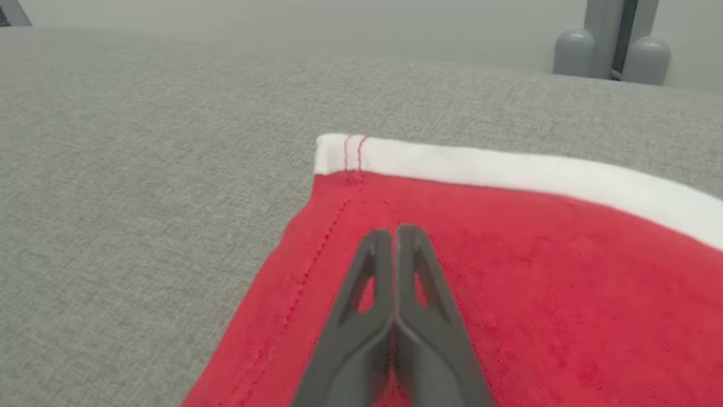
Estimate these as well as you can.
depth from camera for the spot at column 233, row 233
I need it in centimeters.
17.9cm
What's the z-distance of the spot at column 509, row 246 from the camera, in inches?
5.1in
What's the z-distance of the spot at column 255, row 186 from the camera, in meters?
0.197m
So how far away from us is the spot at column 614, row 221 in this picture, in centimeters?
13.4cm
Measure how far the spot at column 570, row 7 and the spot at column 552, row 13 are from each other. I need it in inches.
0.7in
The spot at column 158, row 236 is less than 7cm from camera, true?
No
